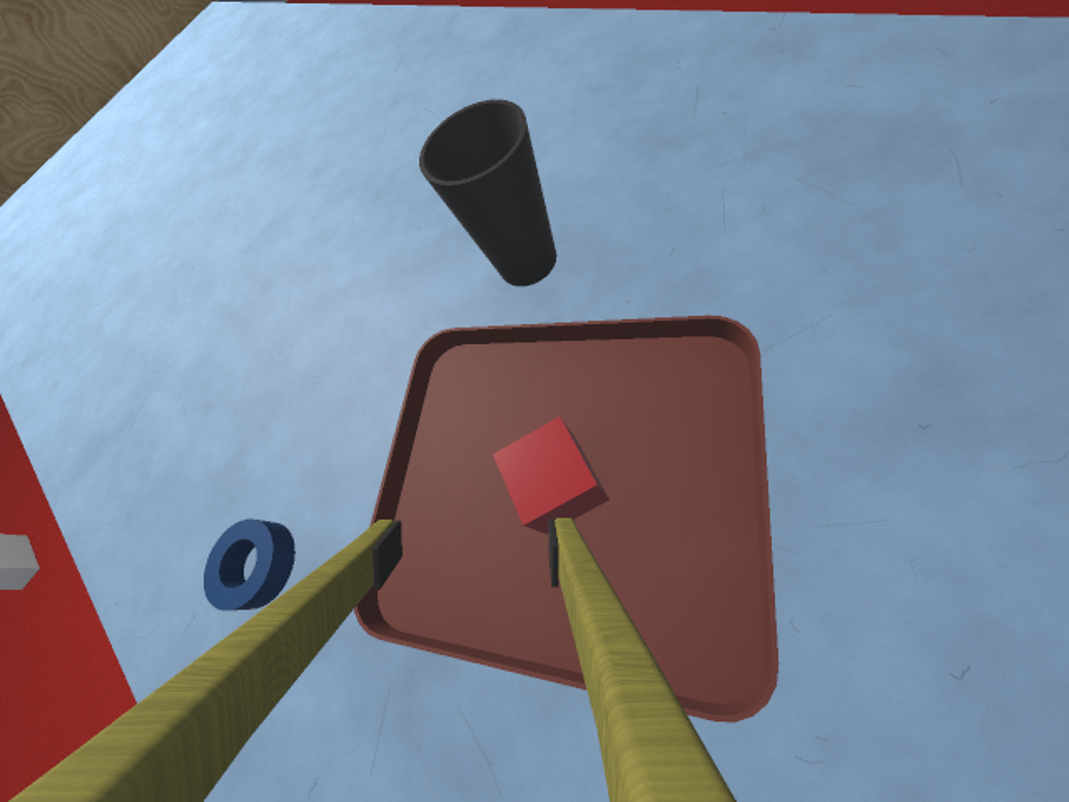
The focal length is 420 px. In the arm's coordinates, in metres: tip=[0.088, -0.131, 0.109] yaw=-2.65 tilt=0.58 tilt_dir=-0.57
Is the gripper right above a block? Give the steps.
Block: pixel (550, 477)
Spot straight below the gripper: (540, 552)
Offset right in the image ≈ 0.018 m
Offset up in the image ≈ 0.034 m
Image right, in the arm's axes = (cos(yaw), sin(yaw)) = (cos(-2.65), sin(-2.65)) = (-0.882, -0.472)
Image up, in the arm's axes = (-sin(yaw), cos(yaw)) = (0.472, -0.882)
Move = offset right · image right + offset up · image up = 0.018 · (-0.882, -0.472) + 0.034 · (0.472, -0.882) = (0.000, -0.038) m
New position = tip + move = (0.088, -0.131) + (0.000, -0.038) = (0.088, -0.169) m
Distance to move = √(0.000² + (-0.038)²) = 0.038 m
Lined up (within 0.02 m)? 0.038 ≥ 0.02, so no
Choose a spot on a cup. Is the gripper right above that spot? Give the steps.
Cup: pixel (498, 192)
Spot straight below the gripper: (540, 552)
Offset right in the image ≈ 0.005 m, ignoring height (the point only appears left of the landing spot because of the viewpoint)
Offset up in the image ≈ 0.191 m
Image right, in the arm's axes = (cos(yaw), sin(yaw)) = (cos(-2.65), sin(-2.65)) = (-0.882, -0.472)
Image up, in the arm's axes = (-sin(yaw), cos(yaw)) = (0.472, -0.882)
Move = offset right · image right + offset up · image up = 0.005 · (-0.882, -0.472) + 0.191 · (0.472, -0.882) = (0.086, -0.171) m
New position = tip + move = (0.088, -0.131) + (0.086, -0.171) = (0.174, -0.302) m
Distance to move = √(0.086² + (-0.171)²) = 0.191 m
Lined up (within 0.02 m)? 0.191 ≥ 0.02, so no
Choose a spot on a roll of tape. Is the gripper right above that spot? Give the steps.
Roll of tape: pixel (234, 558)
Spot straight below the gripper: (540, 552)
Offset right in the image ≈ -0.229 m
Offset up in the image ≈ 0.004 m
Image right, in the arm's axes = (cos(yaw), sin(yaw)) = (cos(-2.65), sin(-2.65)) = (-0.882, -0.472)
Image up, in the arm's axes = (-sin(yaw), cos(yaw)) = (0.472, -0.882)
Move = offset right · image right + offset up · image up = -0.229 · (-0.882, -0.472) + 0.004 · (0.472, -0.882) = (0.204, 0.105) m
New position = tip + move = (0.088, -0.131) + (0.204, 0.105) = (0.292, -0.026) m
Distance to move = √(0.204² + 0.105²) = 0.229 m
Lined up (within 0.02 m)? 0.229 ≥ 0.02, so no
